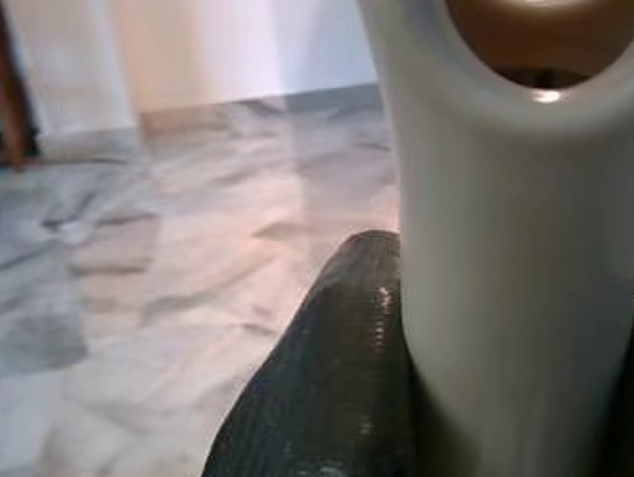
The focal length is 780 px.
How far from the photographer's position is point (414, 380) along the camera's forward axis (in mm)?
69

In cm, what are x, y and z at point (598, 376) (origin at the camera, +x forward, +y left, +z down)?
(6.4, -2.4, 1.2)

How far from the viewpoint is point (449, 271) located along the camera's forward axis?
0.059 meters

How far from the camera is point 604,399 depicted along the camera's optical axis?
6.6 centimetres

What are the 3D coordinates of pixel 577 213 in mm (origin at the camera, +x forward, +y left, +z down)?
(55, -19, -2)

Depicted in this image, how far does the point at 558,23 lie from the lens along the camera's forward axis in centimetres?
6.1

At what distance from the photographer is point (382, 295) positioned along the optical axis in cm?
7.3

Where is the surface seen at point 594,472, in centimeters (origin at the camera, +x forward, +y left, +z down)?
(7.4, -2.7, 2.3)

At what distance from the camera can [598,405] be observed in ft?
0.217

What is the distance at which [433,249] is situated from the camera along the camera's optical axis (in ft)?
0.195

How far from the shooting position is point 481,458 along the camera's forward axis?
6.9cm

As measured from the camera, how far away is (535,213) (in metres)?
0.055
